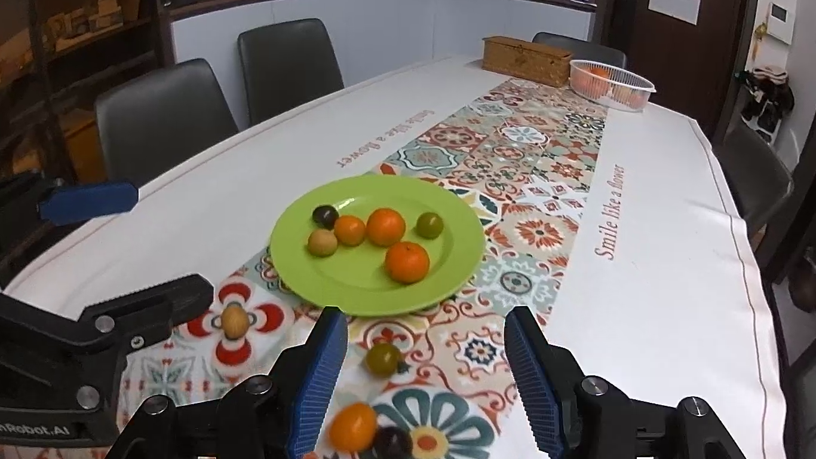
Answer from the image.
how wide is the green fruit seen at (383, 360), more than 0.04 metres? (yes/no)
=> No.
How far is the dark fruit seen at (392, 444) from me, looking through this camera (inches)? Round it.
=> 8
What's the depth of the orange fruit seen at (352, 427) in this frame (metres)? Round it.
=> 0.20
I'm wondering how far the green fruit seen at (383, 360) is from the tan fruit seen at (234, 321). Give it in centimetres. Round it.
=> 13
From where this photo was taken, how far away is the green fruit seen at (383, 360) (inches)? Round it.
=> 10
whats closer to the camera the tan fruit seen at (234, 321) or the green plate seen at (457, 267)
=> tan fruit
